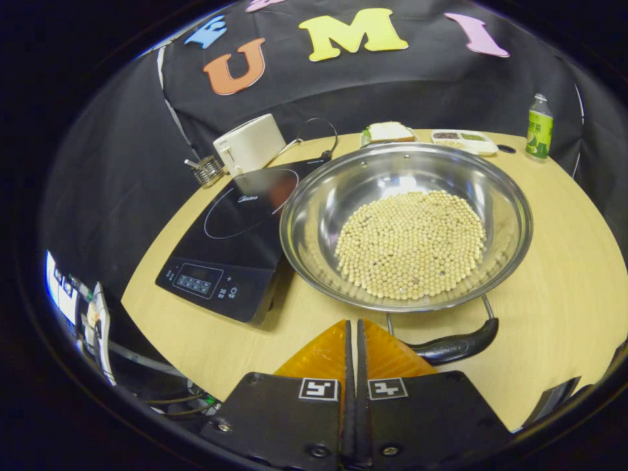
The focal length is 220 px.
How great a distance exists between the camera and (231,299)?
218 millimetres

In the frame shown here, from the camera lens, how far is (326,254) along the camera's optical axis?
0.24m

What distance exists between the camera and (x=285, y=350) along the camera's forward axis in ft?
0.63

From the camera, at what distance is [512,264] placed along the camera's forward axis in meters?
0.11

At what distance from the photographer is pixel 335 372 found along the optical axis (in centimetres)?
7.9

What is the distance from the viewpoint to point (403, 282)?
190 mm

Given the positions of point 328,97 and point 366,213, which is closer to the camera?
point 366,213

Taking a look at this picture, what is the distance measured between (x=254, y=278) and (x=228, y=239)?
4.09 inches

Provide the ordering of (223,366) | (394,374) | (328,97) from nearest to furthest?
1. (394,374)
2. (223,366)
3. (328,97)

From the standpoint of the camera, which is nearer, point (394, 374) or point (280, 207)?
point (394, 374)

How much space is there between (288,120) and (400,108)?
1.357ft

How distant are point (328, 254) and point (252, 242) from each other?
0.351 ft

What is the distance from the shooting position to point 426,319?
0.542ft

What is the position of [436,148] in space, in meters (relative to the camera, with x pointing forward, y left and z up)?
(0.239, -0.167, 0.144)

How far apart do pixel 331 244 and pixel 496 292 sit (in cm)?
20.2

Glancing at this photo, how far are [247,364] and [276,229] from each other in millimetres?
196

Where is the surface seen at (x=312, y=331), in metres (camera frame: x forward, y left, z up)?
(0.200, 0.005, -0.113)

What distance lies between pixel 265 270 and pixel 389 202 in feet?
0.62

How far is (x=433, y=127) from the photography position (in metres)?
0.56

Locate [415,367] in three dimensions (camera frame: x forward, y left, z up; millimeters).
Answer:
(73, -45, -72)

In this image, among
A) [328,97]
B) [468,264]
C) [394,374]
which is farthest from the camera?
[328,97]

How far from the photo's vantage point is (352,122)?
0.65 meters

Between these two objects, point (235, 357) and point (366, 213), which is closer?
point (235, 357)
